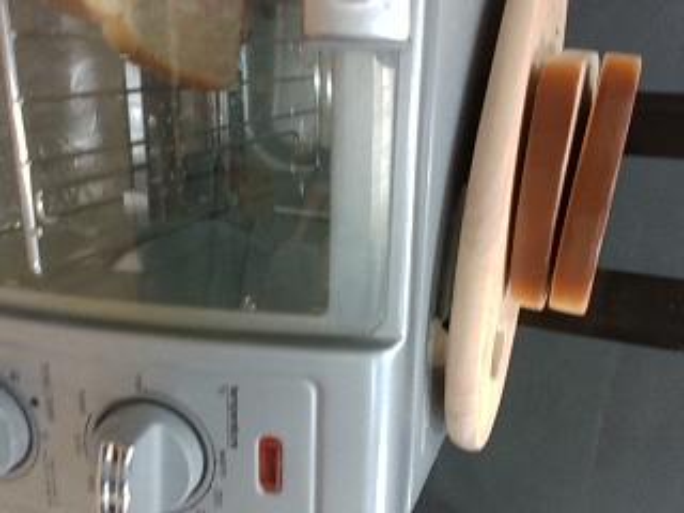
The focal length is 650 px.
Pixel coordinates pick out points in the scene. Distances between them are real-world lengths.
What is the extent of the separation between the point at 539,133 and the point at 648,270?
0.309 metres

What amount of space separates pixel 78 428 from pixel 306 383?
7.8cm

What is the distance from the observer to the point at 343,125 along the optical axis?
0.176 metres

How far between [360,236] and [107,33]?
10.4 cm

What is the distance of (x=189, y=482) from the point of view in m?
0.200

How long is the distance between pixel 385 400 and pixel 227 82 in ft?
0.470

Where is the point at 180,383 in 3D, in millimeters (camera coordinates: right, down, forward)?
(-52, 39, 198)

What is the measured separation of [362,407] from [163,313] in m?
0.066

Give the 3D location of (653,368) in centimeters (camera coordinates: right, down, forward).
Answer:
(21.4, 8.2, 46.8)

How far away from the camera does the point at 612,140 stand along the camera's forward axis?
0.674 feet

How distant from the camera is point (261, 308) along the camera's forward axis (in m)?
0.197

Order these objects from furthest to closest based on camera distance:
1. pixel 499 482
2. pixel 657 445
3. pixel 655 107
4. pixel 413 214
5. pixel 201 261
1. pixel 499 482
2. pixel 657 445
3. pixel 655 107
4. pixel 201 261
5. pixel 413 214

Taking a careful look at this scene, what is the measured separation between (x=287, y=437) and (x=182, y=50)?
138mm

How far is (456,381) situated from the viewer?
0.205 metres

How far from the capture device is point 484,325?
7.90 inches

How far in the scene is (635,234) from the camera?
0.467m

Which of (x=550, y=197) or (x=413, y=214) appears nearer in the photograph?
(x=413, y=214)

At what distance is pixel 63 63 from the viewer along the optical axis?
0.688 feet

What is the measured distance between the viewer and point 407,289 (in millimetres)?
190

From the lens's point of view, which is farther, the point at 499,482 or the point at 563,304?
the point at 499,482

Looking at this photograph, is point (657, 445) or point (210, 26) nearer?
point (210, 26)

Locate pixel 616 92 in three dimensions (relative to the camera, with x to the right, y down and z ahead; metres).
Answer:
(0.083, -0.051, 0.207)

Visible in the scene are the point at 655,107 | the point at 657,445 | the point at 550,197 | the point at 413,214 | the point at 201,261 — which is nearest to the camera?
the point at 413,214
